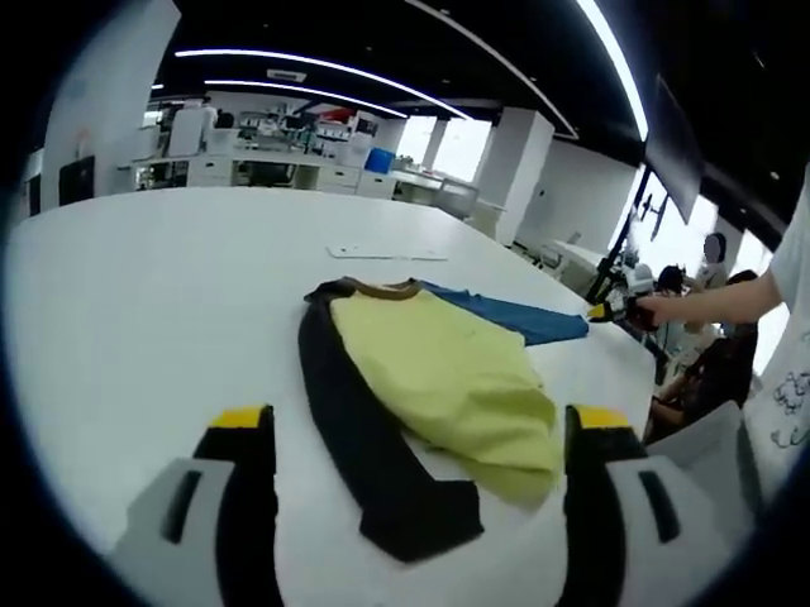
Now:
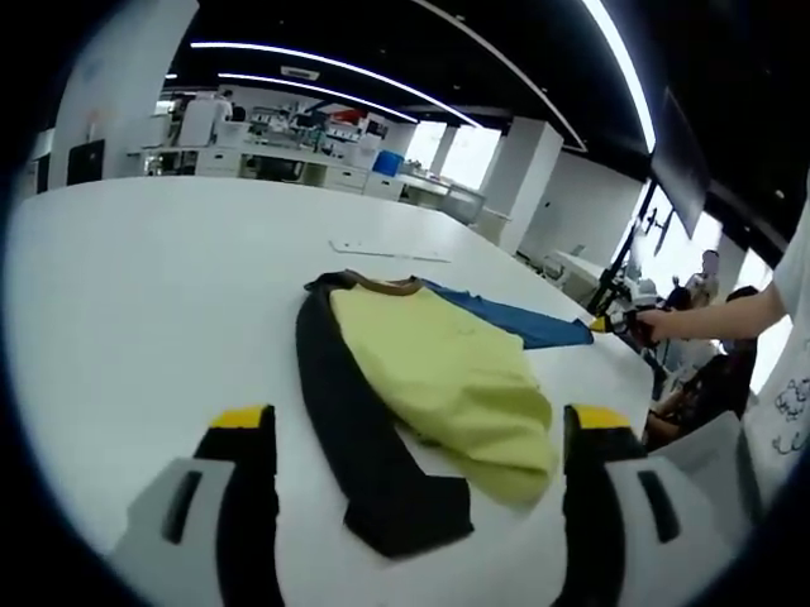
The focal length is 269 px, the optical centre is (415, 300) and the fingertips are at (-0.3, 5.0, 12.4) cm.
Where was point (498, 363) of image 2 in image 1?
[500, 364]
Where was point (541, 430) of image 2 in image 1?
[544, 430]
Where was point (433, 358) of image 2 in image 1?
[436, 363]
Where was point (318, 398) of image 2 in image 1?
[323, 408]
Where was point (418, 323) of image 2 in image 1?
[418, 327]
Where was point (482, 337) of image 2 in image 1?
[483, 337]
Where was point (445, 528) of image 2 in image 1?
[456, 531]
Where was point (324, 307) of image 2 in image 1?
[325, 318]
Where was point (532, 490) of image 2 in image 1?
[538, 489]
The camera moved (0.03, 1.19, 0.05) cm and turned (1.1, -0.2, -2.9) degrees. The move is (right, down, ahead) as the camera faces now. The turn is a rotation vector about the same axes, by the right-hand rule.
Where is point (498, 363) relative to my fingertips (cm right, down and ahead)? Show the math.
Same point in image 1: (500, 364)
Lens distortion: small
With the camera's turn undone = (500, 364) rotated by (-1.1, 0.2, 2.9) degrees = (498, 374)
Disparity in y = 374 - 363 = 11 px
Pixels from centre = 374 - 300 = 74 px
Depth = (focal length * move down - pixels from centre * move ahead) / disparity = (269 * 1.19 - 74 * 0.05) / 11 = (320.11 - 3.7) / 11 = 316.41 / 11 = 28.8 cm
Right of the camera ≈ 9.3 cm
Down from the camera ≈ 7.2 cm
Offset = (right, down, depth) - fingertips = (9.3, 7.2, 28.8) - (-0.3, 5.0, 12.4) = (9.6, 2.2, 16.4) cm
Between the fingers? no
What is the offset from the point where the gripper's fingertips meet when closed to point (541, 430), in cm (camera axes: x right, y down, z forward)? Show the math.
Same point in image 1: (544, 430)
Lens distortion: too large to triangulate
Depth by eye ≈ 19.6 cm
Right of the camera ≈ 10.9 cm
Down from the camera ≈ 11.4 cm
Offset = (right, down, depth) - fingertips = (10.9, 11.4, 19.6) - (-0.3, 5.0, 12.4) = (11.2, 6.4, 7.2) cm
Between the fingers? no
